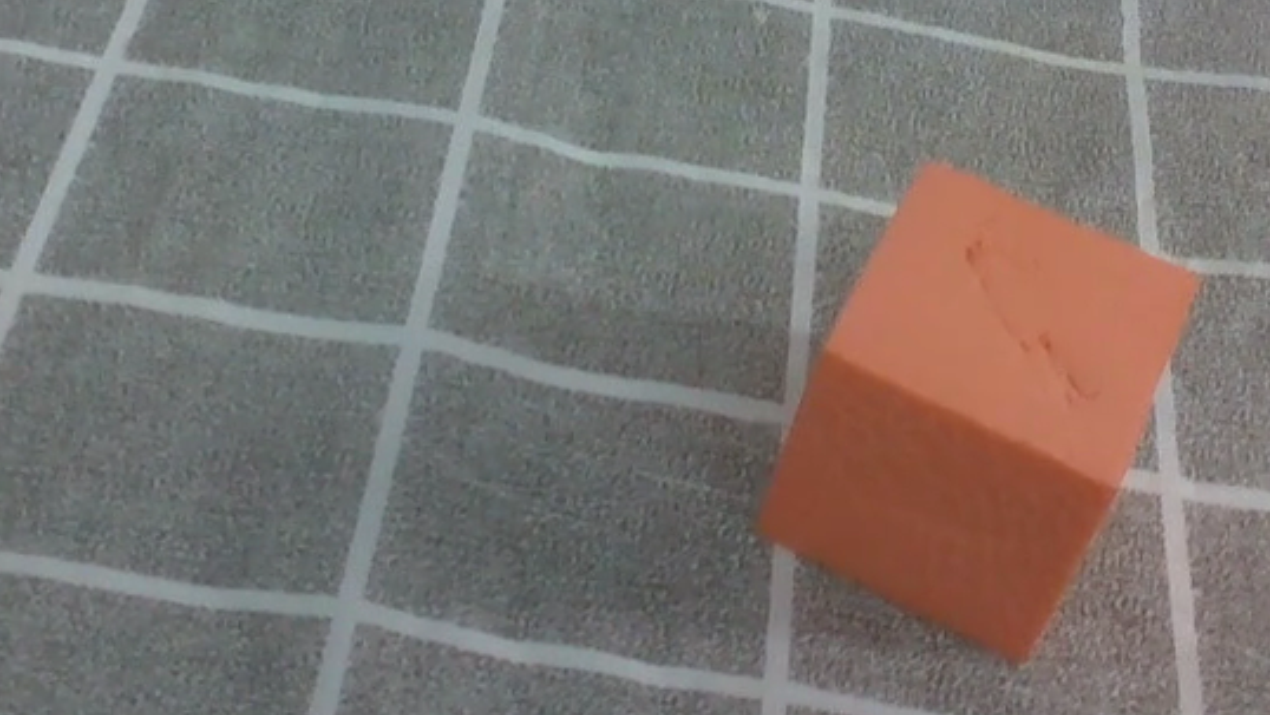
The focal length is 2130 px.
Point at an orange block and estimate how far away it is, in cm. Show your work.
Pixel: (1009, 326)
Endpoints: (885, 596), (1067, 221)
Size in pixels = √((1067 - 885)² + (596 - 221)²) = 417 px
Actual size ≈ 5.0 cm
Depth = focal length · actual size / size in pixels = 2130 · 5.0 / 417 = 25.5 cm
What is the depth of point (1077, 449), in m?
0.233
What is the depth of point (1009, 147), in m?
0.326
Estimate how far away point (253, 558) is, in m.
0.249
